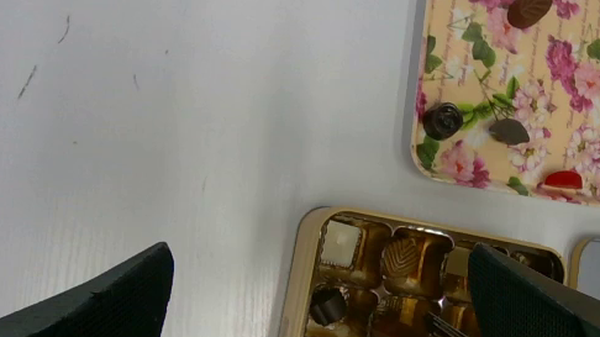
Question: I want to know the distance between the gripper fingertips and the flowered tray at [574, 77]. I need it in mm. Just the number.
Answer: 342

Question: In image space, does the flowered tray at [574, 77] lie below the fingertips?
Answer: no

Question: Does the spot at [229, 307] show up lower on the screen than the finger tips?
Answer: yes

